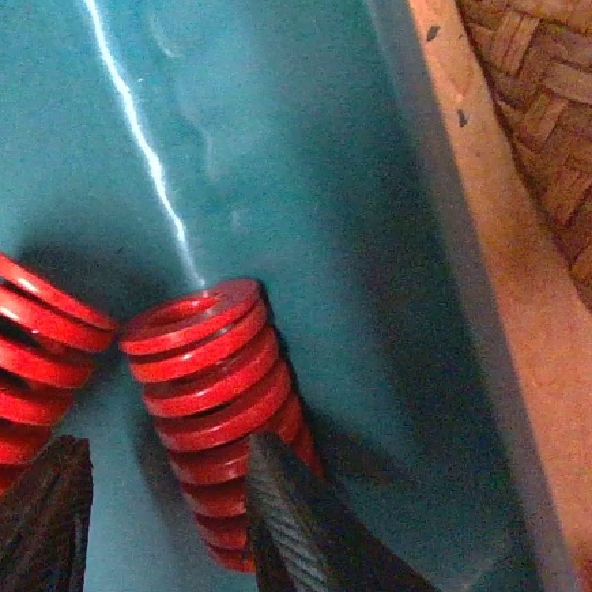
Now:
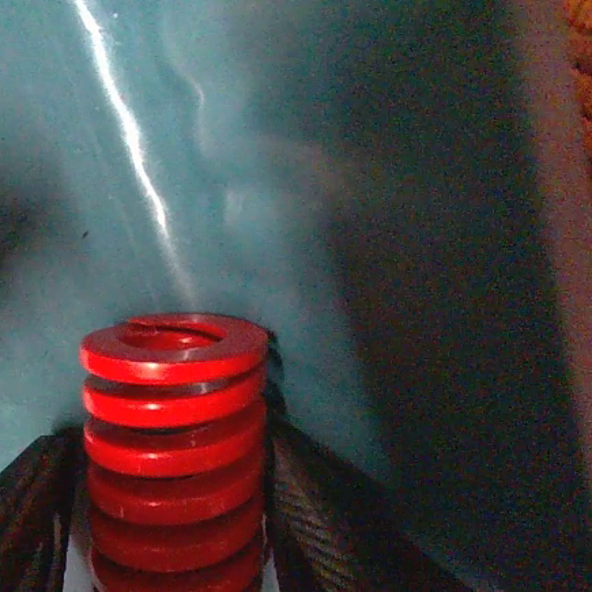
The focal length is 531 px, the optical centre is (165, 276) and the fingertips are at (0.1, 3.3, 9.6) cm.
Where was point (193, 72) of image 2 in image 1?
[203, 121]
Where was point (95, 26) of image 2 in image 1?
[125, 88]
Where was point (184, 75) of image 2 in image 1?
[195, 125]
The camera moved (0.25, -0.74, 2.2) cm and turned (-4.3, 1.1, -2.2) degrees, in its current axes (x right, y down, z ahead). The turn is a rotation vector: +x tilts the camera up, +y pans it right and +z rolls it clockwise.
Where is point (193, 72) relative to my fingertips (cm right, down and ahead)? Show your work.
In image 1: (203, 121)
Lens distortion: small
Without the rotation = (203, 121) rotated by (4.3, -1.1, 2.2) degrees = (200, 78)
Parallax in x = 200 - 193 = 7 px, too small to triangulate
Depth: about 7.7 cm
Right of the camera = (x - centre x) * depth / focal length = (193 - 165) * 7.7 / 531 = 0.4 cm
Down from the camera = (y - centre y) * depth / focal length = (72 - 276) * 7.7 / 531 = -3.0 cm
Offset = (right, down, depth) - fingertips = (0.4, -3.0, 7.7) - (0.1, 3.3, 9.6) = (0.3, -6.3, -1.9) cm
Between the fingers? no
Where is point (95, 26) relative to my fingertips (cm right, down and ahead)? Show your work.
In image 1: (125, 88)
Lens distortion: small
Without the rotation = (125, 88) rotated by (4.3, -1.1, 2.2) degrees = (122, 40)
Parallax in x = 122 - 95 = 27 px
Pixels from centre = 122 - 165 = -43 px
Depth = (focal length * move right - pixels from centre * move ahead) / parallax = (531 * 0.25 - (-43) * 2.2) / 27 = (132.75 - (-94.6)) / 27 = 227.35 / 27 = 8.4 cm
Right of the camera = (x - centre x) * depth / focal length = (95 - 165) * 8.4 / 531 = -1.1 cm
Down from the camera = (y - centre y) * depth / focal length = (26 - 276) * 8.4 / 531 = -4.0 cm
Offset = (right, down, depth) - fingertips = (-1.1, -4.0, 8.4) - (0.1, 3.3, 9.6) = (-1.2, -7.3, -1.2) cm
Between the fingers? no
